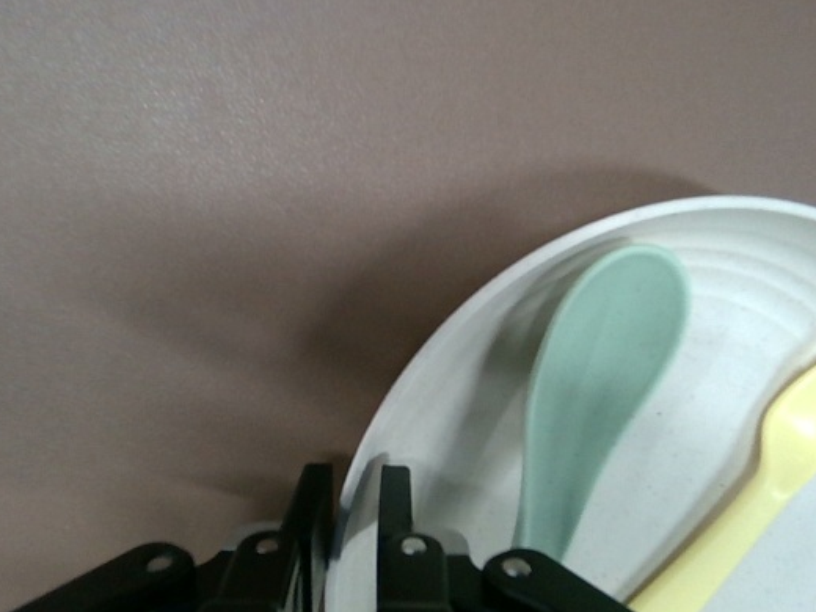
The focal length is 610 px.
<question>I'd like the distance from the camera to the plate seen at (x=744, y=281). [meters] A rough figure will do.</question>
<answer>0.16 meters.</answer>
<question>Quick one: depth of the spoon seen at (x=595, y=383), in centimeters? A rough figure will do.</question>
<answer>16 centimeters.</answer>
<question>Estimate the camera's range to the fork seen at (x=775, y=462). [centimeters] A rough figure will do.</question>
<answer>17 centimeters.</answer>
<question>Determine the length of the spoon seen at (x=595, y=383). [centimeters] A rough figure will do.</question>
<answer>8 centimeters.</answer>
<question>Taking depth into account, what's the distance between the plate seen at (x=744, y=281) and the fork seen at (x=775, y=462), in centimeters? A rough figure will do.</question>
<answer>5 centimeters.</answer>
